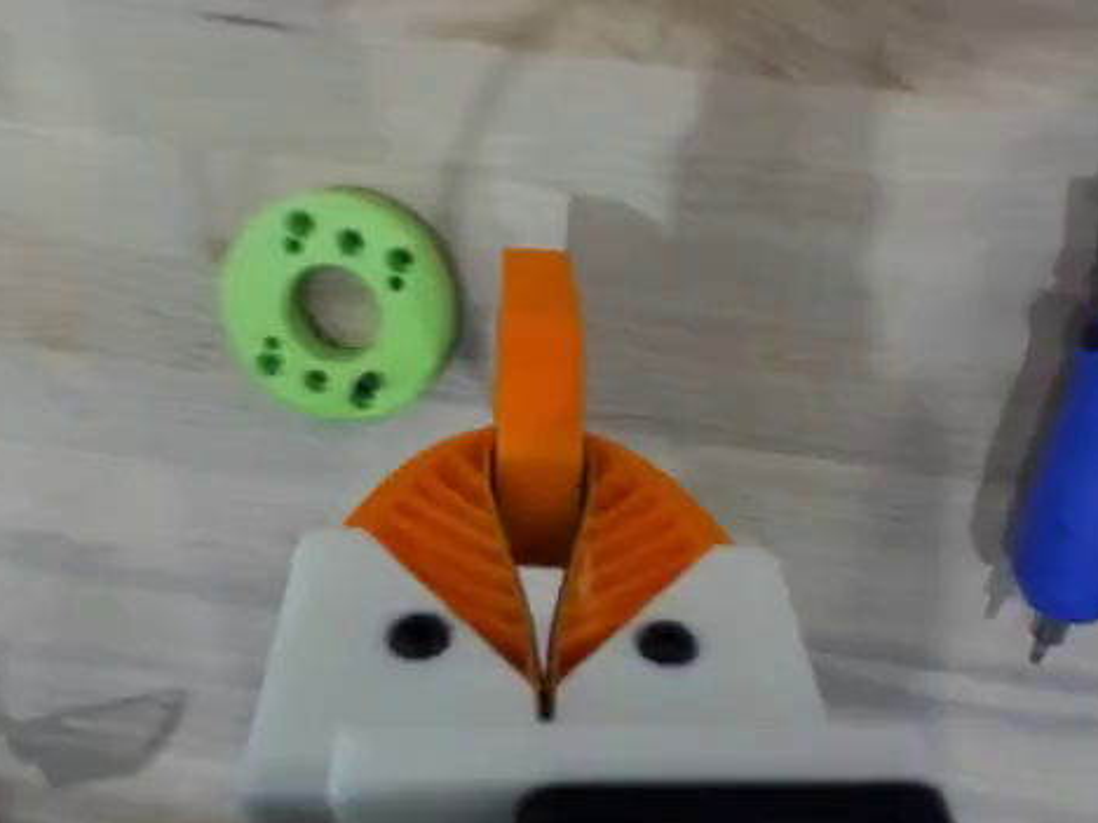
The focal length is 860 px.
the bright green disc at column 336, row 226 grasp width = 9.0 cm
